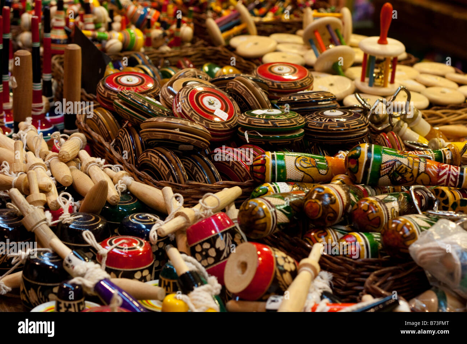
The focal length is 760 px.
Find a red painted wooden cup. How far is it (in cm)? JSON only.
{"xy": [258, 271], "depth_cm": 56.4}
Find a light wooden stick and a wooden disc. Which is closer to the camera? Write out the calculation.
Light wooden stick: at (190, 212), depth: about 64.4 cm
Wooden disc: at (285, 76), depth: about 87.9 cm
Depths: 64.4 < 87.9
Answer: light wooden stick
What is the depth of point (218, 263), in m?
0.617
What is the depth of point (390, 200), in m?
0.638
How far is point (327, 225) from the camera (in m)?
0.630
